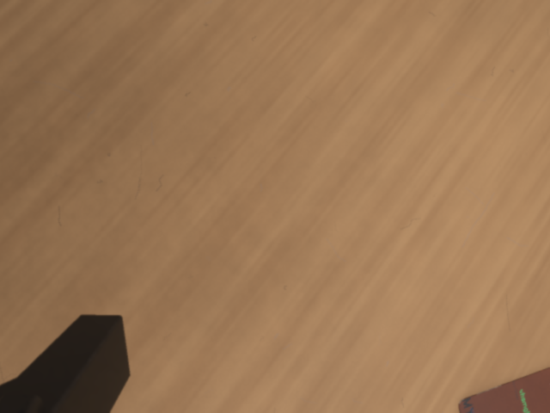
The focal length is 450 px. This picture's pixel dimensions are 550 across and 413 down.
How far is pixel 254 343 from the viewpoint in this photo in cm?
19.0

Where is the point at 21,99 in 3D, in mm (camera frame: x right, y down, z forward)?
(-100, -42, 186)

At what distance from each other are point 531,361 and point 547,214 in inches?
2.84

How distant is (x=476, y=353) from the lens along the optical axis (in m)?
0.206

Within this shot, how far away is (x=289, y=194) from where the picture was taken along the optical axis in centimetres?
20.0

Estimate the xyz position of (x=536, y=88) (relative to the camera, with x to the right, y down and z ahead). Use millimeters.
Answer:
(136, -61, 230)

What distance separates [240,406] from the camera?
0.185 metres

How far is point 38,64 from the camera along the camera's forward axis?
0.189m

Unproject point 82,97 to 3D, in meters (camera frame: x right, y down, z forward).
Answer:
(-0.079, -0.044, 0.190)

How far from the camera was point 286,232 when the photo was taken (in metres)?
0.198

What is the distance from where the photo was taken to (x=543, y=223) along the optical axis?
0.220 metres

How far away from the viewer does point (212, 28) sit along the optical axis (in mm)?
203

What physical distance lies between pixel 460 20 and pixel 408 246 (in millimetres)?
119

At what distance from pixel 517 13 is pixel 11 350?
0.918 ft

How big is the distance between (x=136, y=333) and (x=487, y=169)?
0.581 ft

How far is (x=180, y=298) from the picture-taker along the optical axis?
18.7 centimetres
